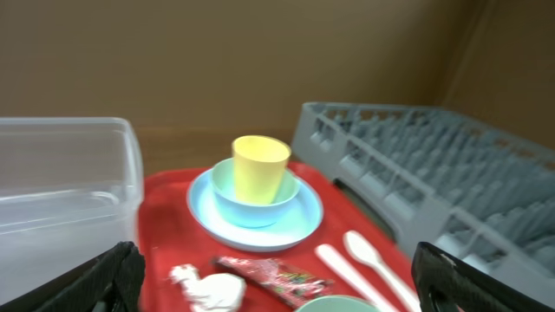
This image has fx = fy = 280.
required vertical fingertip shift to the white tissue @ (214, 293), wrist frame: down 6 inches
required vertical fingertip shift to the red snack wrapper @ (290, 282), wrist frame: down 7 inches
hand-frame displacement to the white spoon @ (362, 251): right 4 inches, down 8 inches, forward 8 inches
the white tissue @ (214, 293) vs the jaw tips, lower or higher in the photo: lower
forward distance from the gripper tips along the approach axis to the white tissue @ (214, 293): 4 inches
